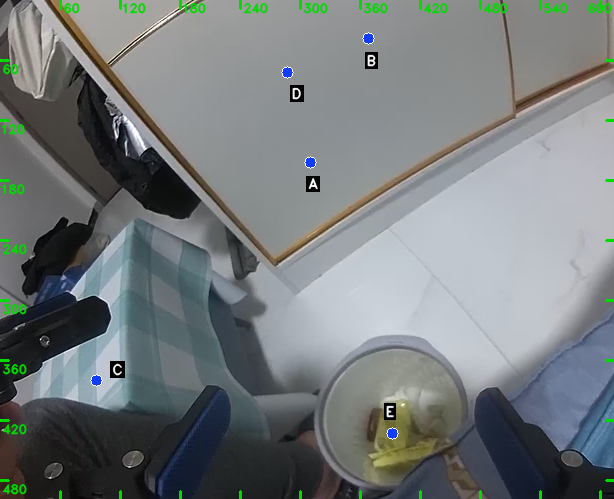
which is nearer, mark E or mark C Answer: mark C
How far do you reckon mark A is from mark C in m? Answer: 0.529
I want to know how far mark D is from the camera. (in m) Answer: 0.492
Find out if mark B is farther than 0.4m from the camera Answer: yes
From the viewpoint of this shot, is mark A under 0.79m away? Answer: yes
